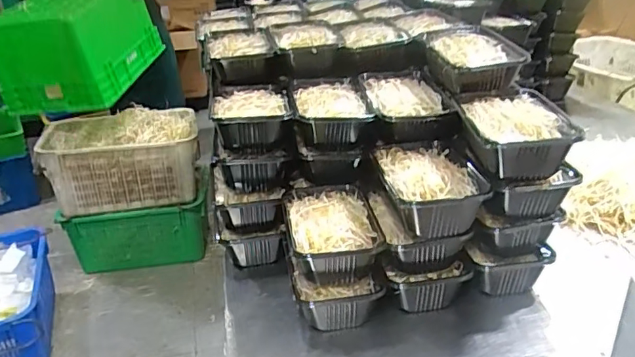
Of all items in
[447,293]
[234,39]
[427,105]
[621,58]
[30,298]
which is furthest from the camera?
[621,58]

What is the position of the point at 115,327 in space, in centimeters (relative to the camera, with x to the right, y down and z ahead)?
(-78.7, 57.8, 199.4)

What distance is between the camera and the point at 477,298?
2.412ft

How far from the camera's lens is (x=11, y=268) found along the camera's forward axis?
1.981 meters

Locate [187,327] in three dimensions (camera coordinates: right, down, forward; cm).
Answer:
(-49.9, 56.9, 196.3)

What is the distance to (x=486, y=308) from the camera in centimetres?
71.8

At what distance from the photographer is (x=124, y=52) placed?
1.910 m

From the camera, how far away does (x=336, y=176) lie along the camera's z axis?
0.829 m

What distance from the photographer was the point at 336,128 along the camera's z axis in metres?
0.749

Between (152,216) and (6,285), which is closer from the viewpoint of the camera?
(6,285)

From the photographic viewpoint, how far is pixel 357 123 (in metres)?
0.747

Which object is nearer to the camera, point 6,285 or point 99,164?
point 6,285

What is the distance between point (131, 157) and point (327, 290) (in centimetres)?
158.0

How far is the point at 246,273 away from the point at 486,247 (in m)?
0.373

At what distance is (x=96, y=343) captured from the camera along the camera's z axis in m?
1.901

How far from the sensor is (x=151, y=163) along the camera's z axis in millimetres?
2069

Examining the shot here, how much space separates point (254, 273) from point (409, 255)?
27.9cm

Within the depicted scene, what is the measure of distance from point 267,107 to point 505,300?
1.460ft

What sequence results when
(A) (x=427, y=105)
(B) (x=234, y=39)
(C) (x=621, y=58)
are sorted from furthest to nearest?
(C) (x=621, y=58) → (B) (x=234, y=39) → (A) (x=427, y=105)

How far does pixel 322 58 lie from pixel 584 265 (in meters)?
0.539

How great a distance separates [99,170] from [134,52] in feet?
1.620

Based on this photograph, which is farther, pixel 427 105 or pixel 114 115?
pixel 114 115

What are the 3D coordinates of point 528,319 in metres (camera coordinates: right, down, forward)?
(0.285, 0.190, 0.694)
